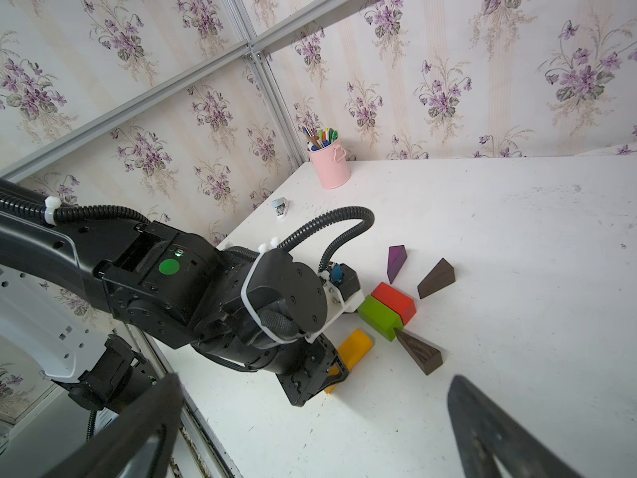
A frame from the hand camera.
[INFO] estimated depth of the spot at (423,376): 0.343 meters
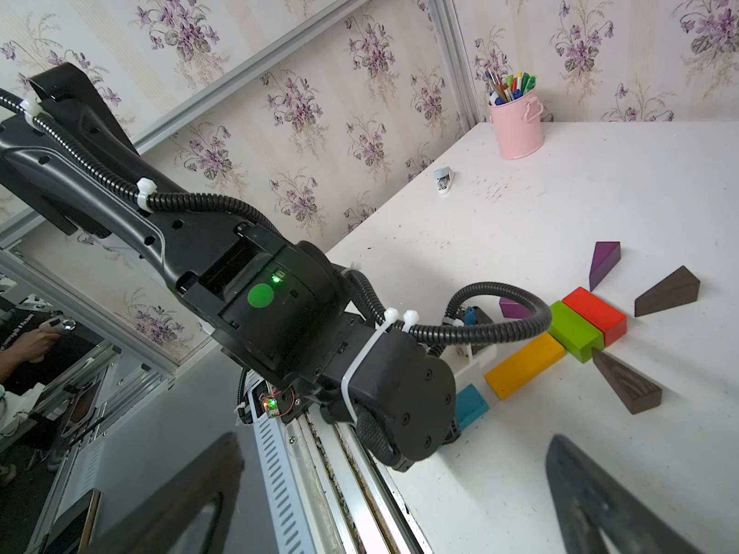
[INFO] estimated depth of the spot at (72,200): 0.230 meters
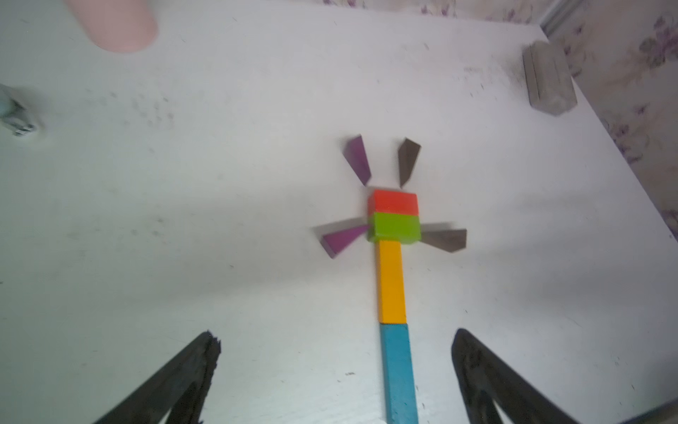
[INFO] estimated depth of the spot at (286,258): 0.289 meters
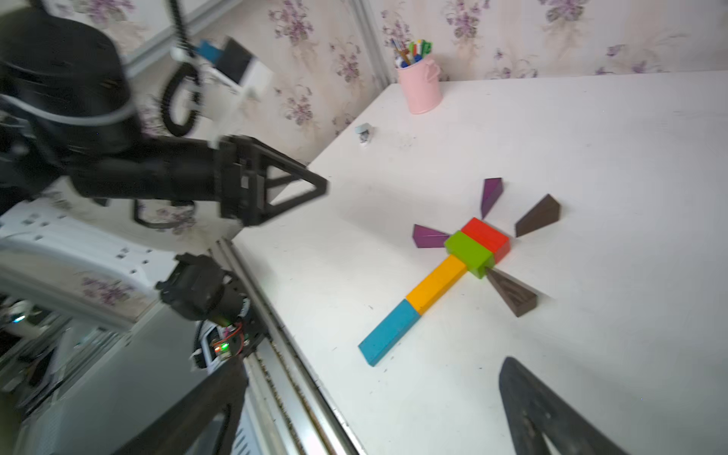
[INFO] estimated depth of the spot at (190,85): 0.219 meters
